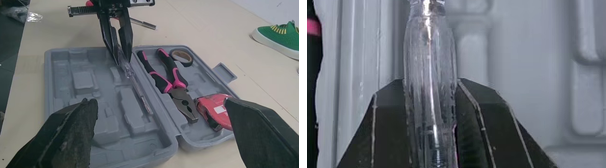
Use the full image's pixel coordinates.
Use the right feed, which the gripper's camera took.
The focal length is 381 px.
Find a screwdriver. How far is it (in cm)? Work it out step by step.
Pixel: (426, 27)
Opposite edges: (405, 50), (454, 47)
Size in pixels = sqrt((454 - 405)^2 + (50 - 47)^2) = 49 px
Actual size: about 1.3 cm
Distance = focal length * actual size / size in pixels = 381 * 1.3 / 49 = 10.1 cm
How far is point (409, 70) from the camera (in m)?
0.097
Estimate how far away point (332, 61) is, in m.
0.102
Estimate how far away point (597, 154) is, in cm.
11.6
